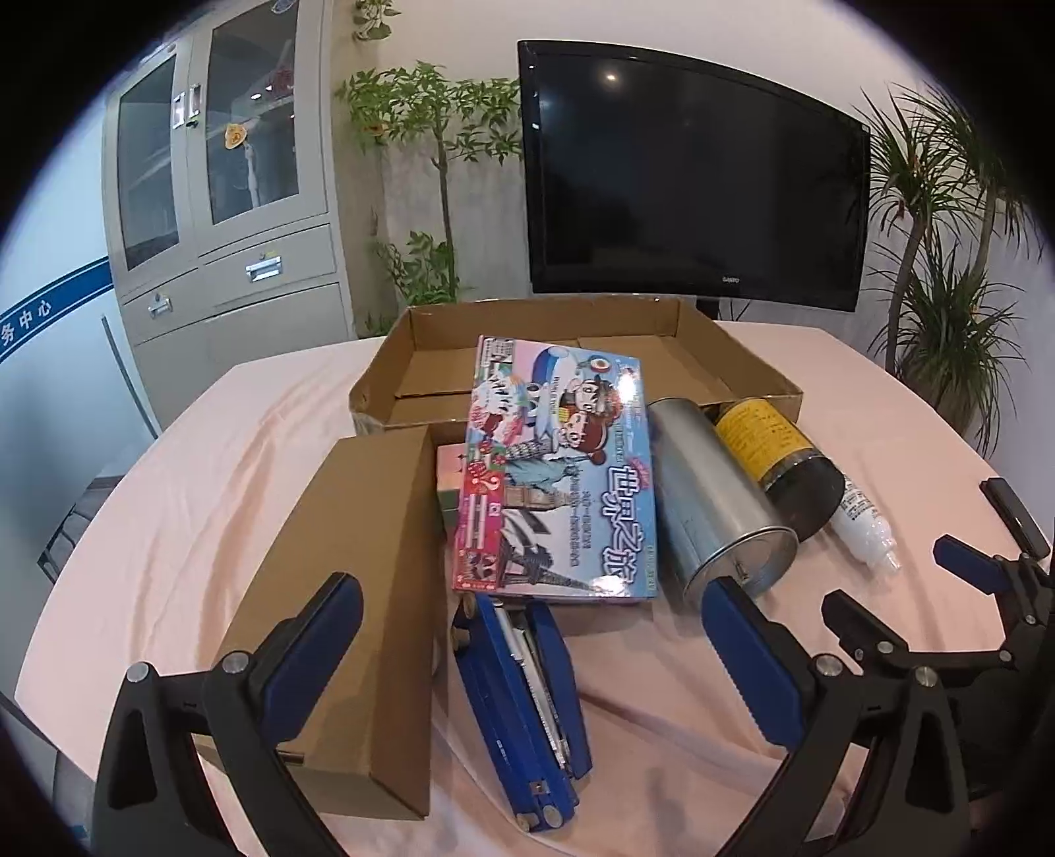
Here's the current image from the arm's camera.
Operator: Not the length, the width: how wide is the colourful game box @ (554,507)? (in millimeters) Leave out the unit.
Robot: 129
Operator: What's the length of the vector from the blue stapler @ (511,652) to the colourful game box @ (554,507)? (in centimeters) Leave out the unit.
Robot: 9.8
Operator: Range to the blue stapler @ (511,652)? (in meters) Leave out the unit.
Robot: 0.203
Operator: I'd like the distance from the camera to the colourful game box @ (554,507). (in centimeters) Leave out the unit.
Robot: 26.2
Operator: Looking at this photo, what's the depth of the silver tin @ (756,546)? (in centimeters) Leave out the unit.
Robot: 21.7
